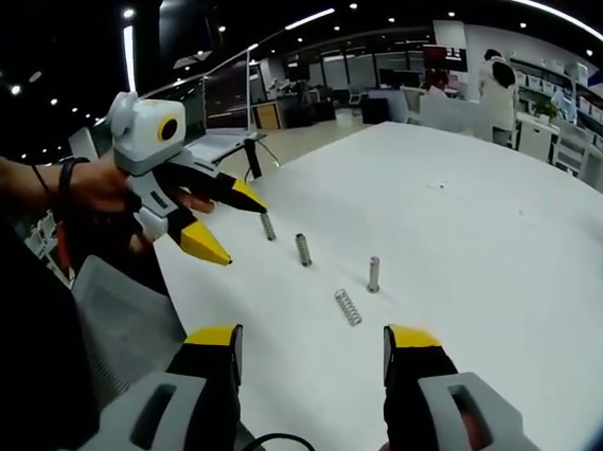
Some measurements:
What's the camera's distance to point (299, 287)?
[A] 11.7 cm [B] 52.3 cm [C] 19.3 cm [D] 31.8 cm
[D]
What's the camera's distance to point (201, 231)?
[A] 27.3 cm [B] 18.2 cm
[B]
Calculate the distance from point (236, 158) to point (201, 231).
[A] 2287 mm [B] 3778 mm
[B]
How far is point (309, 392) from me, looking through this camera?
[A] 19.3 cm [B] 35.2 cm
[A]
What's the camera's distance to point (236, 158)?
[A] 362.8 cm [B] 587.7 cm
[A]
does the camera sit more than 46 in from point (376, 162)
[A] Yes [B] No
[B]
